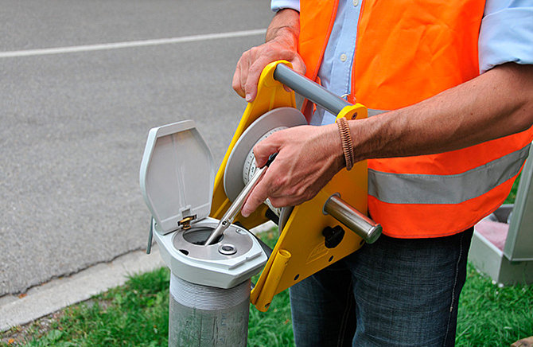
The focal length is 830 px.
Measured along its longest side, the beaded bracelet is about 6.2 cm.
By my estimate, the metal probe is 103.7 cm from the camera.
The actual distance between the reel drum near (x=247, y=158) and the yellow plastic housing near (x=306, y=216) is close to 12.5 cm.
